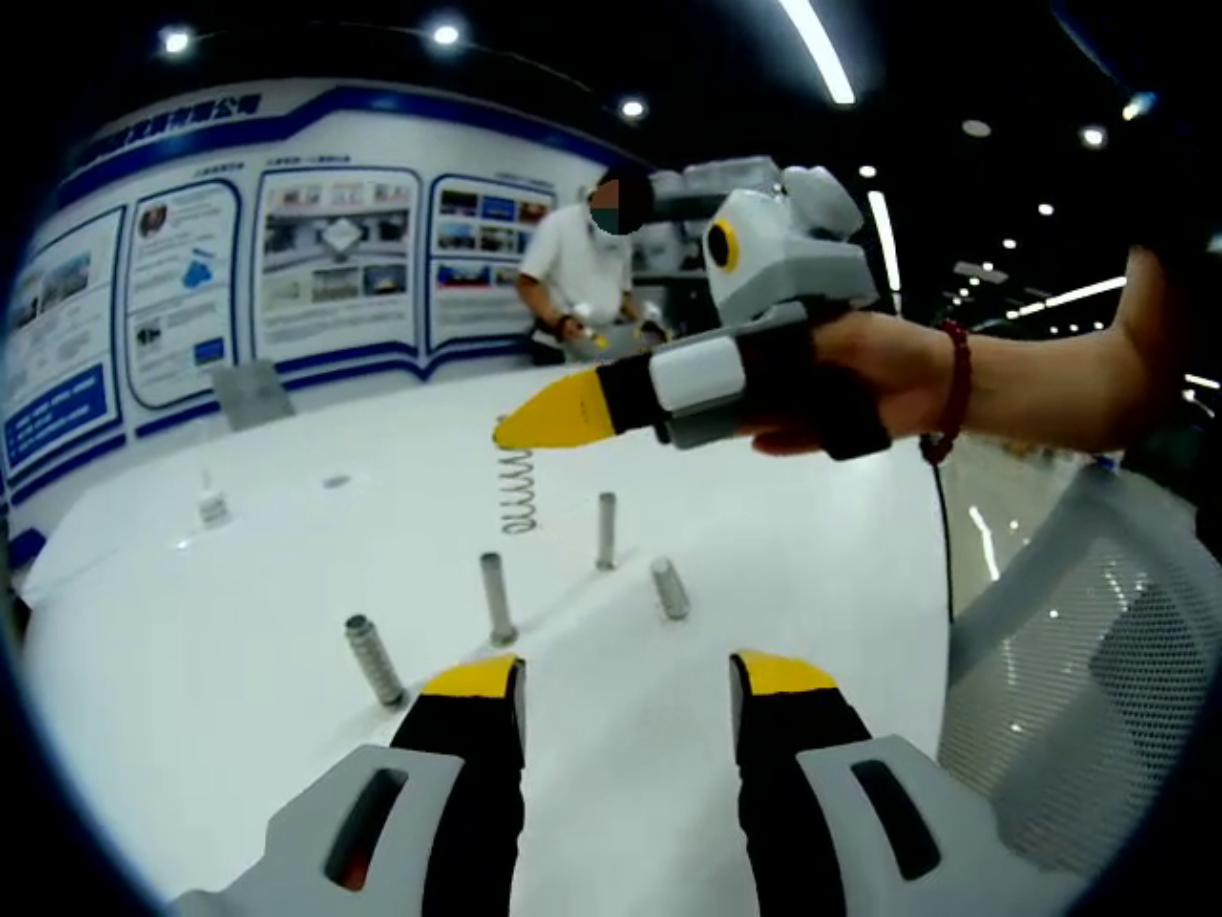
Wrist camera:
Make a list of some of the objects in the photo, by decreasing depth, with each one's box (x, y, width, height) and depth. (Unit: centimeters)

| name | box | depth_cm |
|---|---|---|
| metal cylinder | [596, 493, 21, 78] | 27.5 |
| metal cylinder | [651, 558, 38, 63] | 25.1 |
| metal cylinder | [481, 552, 36, 94] | 21.4 |
| metal cylinder | [346, 615, 61, 92] | 14.1 |

